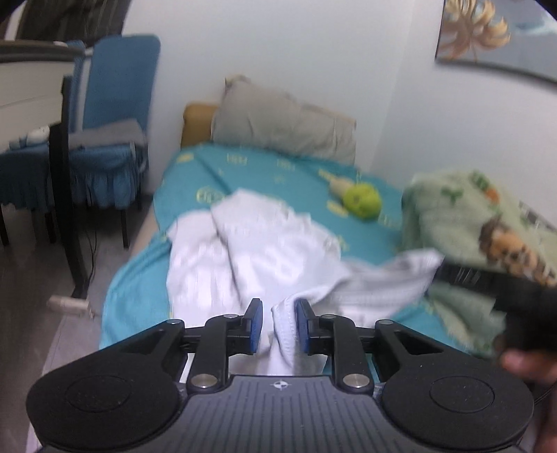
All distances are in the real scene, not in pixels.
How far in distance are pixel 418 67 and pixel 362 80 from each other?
1.121 ft

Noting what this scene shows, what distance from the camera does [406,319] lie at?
371 millimetres

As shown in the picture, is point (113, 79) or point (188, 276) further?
point (113, 79)

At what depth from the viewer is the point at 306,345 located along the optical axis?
0.099m

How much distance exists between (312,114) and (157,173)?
2.689ft

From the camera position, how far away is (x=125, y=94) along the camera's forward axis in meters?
0.905

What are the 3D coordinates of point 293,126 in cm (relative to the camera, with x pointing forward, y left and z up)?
(104.5, -5.5, 50.3)

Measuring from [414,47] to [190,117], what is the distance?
1288mm

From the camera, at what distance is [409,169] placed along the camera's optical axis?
119.6cm

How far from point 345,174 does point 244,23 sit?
88.9 cm

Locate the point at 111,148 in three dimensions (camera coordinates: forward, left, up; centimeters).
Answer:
(72.5, 59.5, 32.9)

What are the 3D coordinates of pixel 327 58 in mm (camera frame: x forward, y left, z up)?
(1082, -239, 954)

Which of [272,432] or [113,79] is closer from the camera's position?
[272,432]

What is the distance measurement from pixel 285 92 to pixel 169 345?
1322mm

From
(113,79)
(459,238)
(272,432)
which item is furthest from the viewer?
(113,79)

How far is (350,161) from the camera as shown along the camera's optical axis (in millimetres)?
1153

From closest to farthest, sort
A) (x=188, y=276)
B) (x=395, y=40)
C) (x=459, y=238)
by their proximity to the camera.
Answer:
(x=188, y=276) < (x=459, y=238) < (x=395, y=40)

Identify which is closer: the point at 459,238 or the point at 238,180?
the point at 459,238

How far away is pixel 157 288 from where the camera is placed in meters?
0.316

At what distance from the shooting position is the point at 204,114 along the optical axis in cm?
101.3

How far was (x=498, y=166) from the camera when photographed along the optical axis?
70.4 cm

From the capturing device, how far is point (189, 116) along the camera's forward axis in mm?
1001

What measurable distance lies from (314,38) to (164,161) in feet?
3.273
